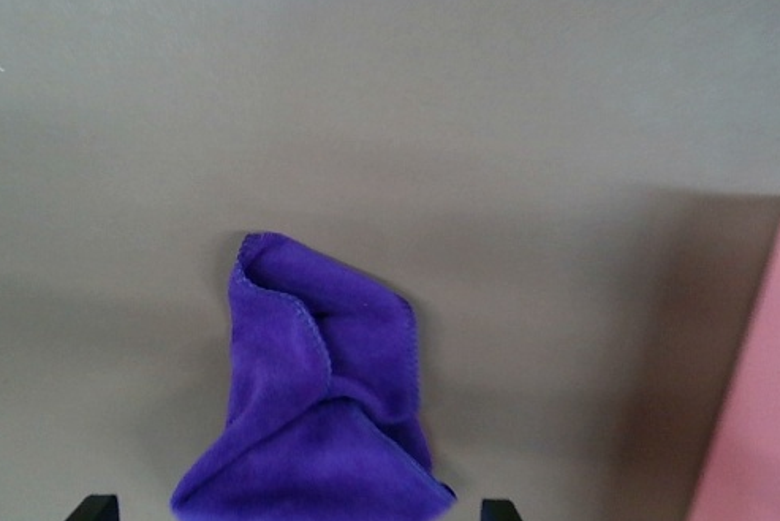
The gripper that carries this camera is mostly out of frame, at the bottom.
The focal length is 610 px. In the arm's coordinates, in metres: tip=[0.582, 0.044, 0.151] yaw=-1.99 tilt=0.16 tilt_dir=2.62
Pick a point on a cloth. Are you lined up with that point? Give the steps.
Cloth: pixel (317, 469)
Spot straight below the gripper: (325, 345)
Error right in the image ~ -0.005 m
Error up in the image ~ -0.060 m
Image right, in the arm's axes = (cos(yaw), sin(yaw)) = (cos(-1.99), sin(-1.99)) = (-0.407, -0.913)
Image up, in the arm's axes = (-sin(yaw), cos(yaw)) = (0.913, -0.407)
Move = error right * image right + error up * image up = -0.005 * (-0.407, -0.913) + (-0.060) * (0.913, -0.407) = (-0.053, 0.029) m
Target = tip + move = (0.582, 0.044) + (-0.053, 0.029) = (0.529, 0.073) m
Distance to move = sqrt((-0.053)**2 + 0.029**2) = 0.060 m
Lined up (within 0.02 m)? 0.060 >= 0.02, so no
